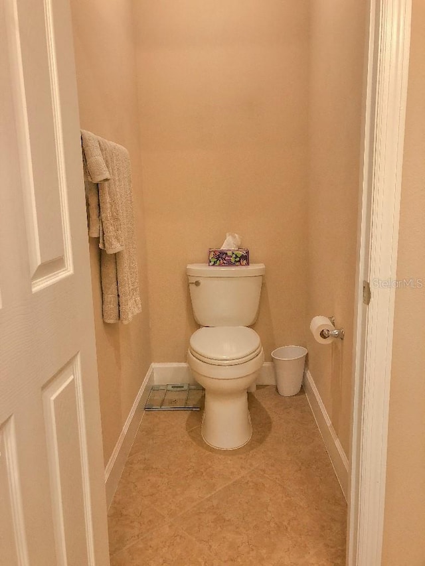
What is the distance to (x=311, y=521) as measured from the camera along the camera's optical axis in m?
1.56

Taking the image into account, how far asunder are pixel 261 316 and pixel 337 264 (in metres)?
0.92

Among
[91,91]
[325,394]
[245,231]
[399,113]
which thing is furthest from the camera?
[245,231]

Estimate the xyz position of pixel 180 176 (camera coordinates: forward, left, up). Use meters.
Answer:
(2.46, 0.18, 0.63)

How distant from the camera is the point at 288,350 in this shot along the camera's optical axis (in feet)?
8.55

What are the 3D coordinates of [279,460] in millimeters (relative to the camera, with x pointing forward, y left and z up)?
(1919, -307, -811)

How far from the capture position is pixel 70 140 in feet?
3.01

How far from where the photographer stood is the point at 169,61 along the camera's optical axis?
2350 millimetres

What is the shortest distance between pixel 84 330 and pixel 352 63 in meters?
1.33

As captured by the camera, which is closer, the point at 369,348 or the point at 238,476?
the point at 369,348

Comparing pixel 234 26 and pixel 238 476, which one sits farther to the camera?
pixel 234 26

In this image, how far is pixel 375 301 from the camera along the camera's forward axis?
3.30ft

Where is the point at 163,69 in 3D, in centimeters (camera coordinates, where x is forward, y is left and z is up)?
(236, 27, 120)

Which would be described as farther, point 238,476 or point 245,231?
point 245,231

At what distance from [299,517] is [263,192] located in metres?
1.67

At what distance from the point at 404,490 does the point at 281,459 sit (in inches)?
35.4

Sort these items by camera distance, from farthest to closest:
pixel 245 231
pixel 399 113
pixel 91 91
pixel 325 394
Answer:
pixel 245 231, pixel 325 394, pixel 91 91, pixel 399 113

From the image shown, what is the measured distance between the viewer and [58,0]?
2.86ft

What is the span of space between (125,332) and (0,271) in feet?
4.58

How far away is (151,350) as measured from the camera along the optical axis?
267cm

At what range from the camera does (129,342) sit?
207 centimetres

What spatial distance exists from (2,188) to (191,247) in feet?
6.19

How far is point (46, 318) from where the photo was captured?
31.0 inches
